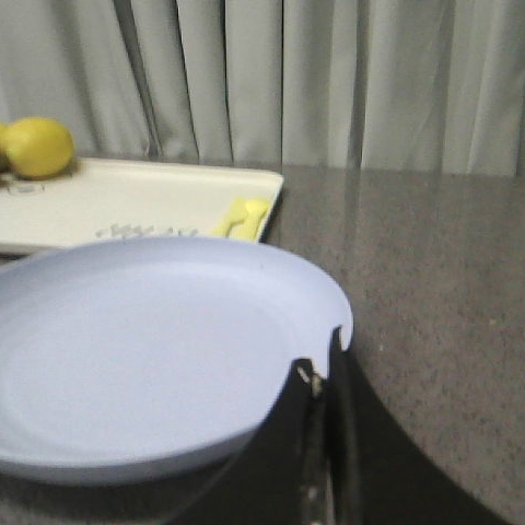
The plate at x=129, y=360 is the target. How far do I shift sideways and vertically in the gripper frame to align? It's 10.9 cm left and 9.5 cm down.
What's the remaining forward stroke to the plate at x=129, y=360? Approx. 16.6 cm.
